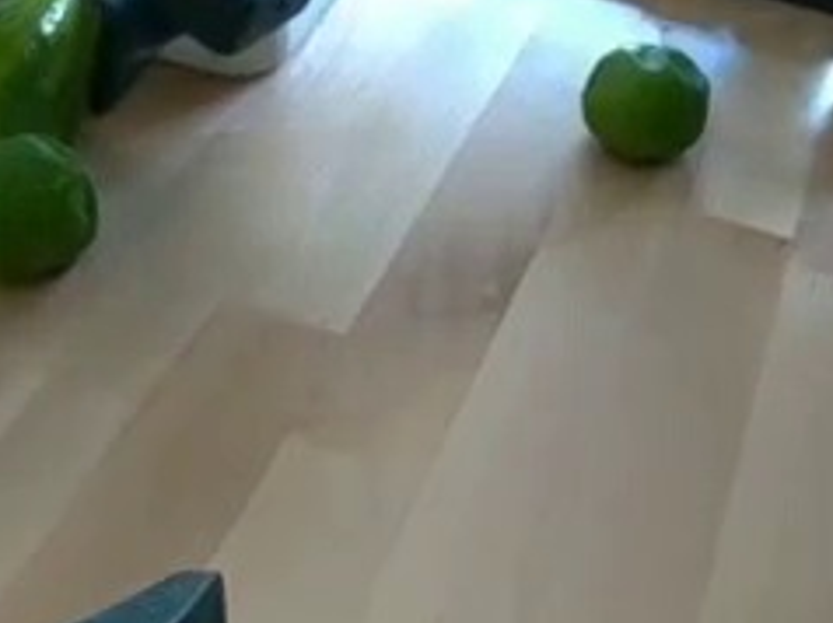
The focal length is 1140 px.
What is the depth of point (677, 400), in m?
0.395
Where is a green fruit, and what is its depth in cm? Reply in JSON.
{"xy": [649, 92], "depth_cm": 45.7}
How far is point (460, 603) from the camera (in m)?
0.335
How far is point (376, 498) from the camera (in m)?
0.356
